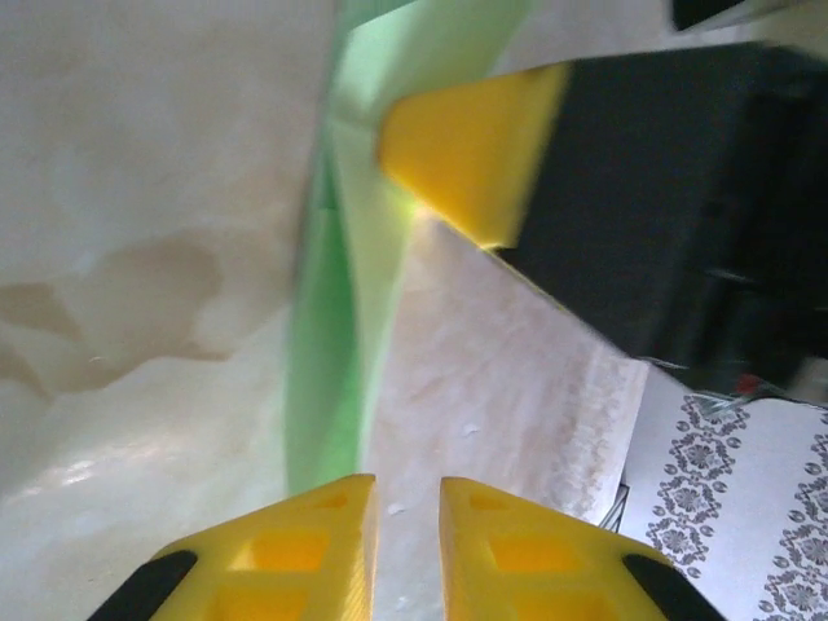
gripper centering move for the light green paper sheet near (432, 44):
right by 0.6 centimeters, then up by 7.8 centimeters
axial distance tip to the light green paper sheet:
9.2 centimeters
